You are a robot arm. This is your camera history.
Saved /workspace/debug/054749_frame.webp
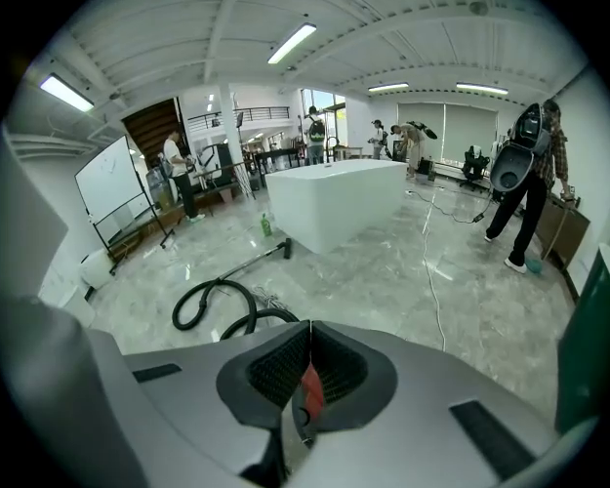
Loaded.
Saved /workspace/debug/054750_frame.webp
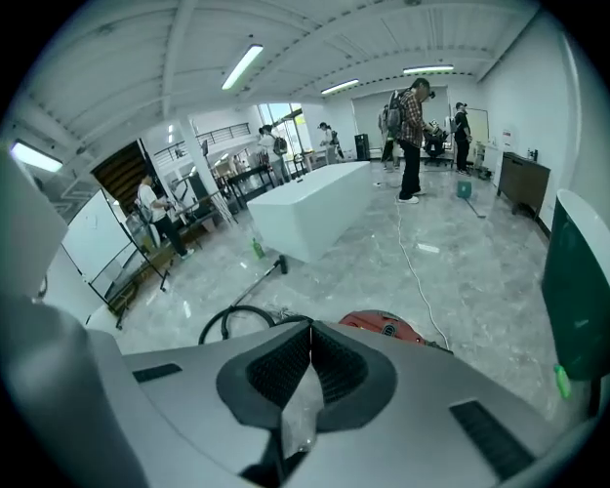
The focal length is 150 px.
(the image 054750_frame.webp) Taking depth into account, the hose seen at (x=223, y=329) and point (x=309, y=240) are 38.9 inches apart.
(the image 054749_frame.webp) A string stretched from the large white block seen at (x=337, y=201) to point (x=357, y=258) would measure 17.5 inches.
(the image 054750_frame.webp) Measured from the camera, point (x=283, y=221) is 48.1 inches away.
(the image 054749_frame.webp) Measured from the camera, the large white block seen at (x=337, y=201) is 39.5 inches away.
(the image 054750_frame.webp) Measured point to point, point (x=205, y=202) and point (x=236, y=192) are 34.5 inches apart.
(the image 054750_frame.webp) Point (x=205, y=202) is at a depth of 137.1 inches.
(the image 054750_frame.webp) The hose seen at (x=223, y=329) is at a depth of 37.9 inches.
